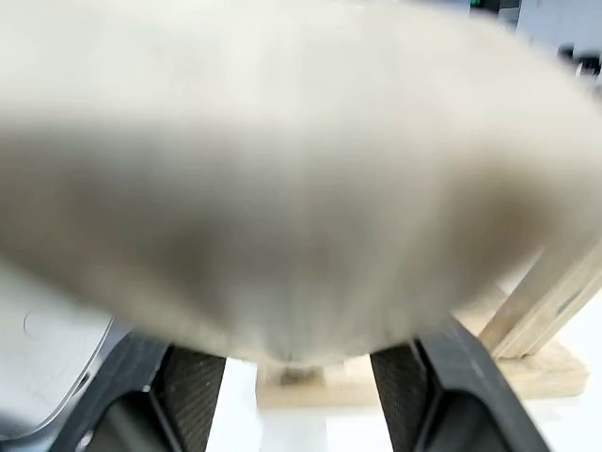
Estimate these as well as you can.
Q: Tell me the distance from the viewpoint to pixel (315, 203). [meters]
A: 0.043
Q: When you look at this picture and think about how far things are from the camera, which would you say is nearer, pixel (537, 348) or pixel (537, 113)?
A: pixel (537, 113)
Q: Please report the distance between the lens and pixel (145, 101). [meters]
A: 0.038
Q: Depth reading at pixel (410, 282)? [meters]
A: 0.052
